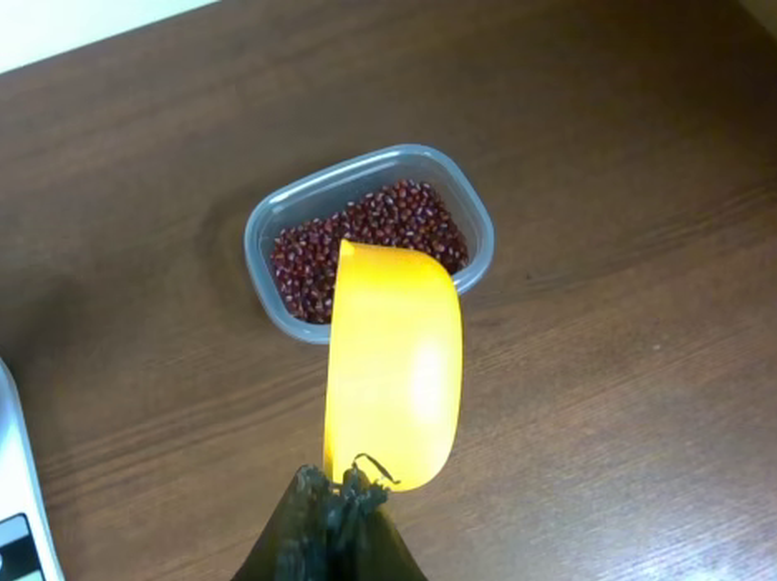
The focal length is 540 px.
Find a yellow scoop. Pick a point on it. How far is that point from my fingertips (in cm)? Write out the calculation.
Where the fingertips would meet: pixel (335, 494), depth: about 9.5 cm
Yellow scoop: pixel (395, 378), depth: about 10.3 cm
Ahead = object depth - fingertip depth = 10.3 - 9.5 = 0.8 cm
Right of the fingertips: about 1.1 cm
Down from the fingertips: about -1.9 cm
Straight-line distance = sqrt(ahead^2 + right^2 + down^2) = sqrt(0.8^2 + 1.1^2 + (-1.9)^2) = 2.3 cm
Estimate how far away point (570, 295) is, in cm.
41.6
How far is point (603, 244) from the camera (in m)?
0.432
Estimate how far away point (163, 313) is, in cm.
42.5
